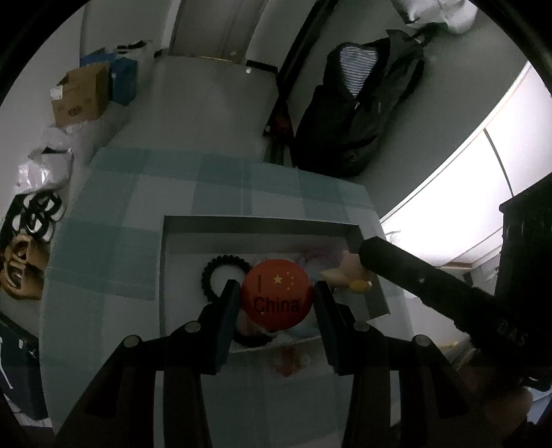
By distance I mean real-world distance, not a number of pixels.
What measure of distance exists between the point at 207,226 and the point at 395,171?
1.433 ft

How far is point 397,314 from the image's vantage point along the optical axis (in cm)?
23.7

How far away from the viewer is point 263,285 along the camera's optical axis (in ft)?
0.38

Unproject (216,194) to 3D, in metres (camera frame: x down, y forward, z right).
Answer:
(-0.047, 0.239, -0.069)

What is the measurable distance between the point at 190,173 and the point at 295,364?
239mm

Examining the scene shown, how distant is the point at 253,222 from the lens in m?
0.17

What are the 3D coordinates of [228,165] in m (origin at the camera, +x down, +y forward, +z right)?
(-0.093, 0.270, -0.063)

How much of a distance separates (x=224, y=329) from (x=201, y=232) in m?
0.10

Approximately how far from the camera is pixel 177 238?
0.534 ft

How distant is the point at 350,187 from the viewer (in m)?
0.34

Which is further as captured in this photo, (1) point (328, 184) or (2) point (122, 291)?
(1) point (328, 184)

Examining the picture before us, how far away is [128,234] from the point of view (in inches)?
6.85

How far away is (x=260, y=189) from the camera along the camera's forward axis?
268 mm

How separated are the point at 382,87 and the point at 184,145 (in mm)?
809

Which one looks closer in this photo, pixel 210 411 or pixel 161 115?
pixel 210 411

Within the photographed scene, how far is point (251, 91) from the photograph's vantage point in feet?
4.41

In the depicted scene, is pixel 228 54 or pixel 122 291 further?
pixel 228 54

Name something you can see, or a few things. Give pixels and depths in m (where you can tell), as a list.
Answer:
- black bead bracelet [224,272]
- dark jacket [359,114]: 0.381 m
- round red badge [277,297]: 0.114 m
- cardboard box [81,97]
- teal checked tablecloth [114,248]: 0.161 m
- open grey box [262,221]: 0.168 m
